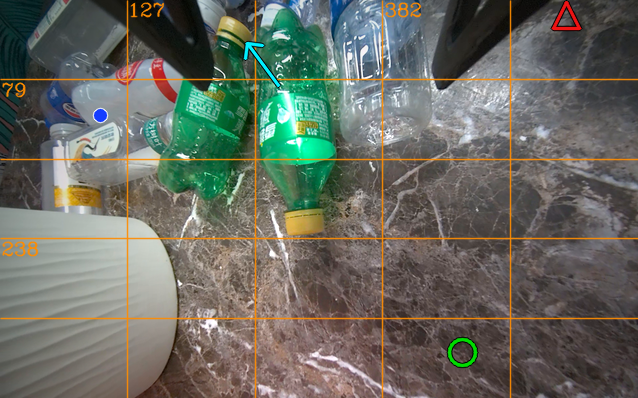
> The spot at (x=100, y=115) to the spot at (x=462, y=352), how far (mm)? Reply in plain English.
Straight-line distance, the spot at (x=100, y=115) to the spot at (x=462, y=352): 436 mm.
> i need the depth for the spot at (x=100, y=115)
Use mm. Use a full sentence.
The camera sees the spot at (x=100, y=115) at a depth of 271 mm.
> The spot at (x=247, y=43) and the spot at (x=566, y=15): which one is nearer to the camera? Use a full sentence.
Of the spot at (x=247, y=43) and the spot at (x=566, y=15), the lower depth value goes to the spot at (x=566, y=15).
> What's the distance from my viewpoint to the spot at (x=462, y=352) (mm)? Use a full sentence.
The spot at (x=462, y=352) is at a depth of 160 mm.
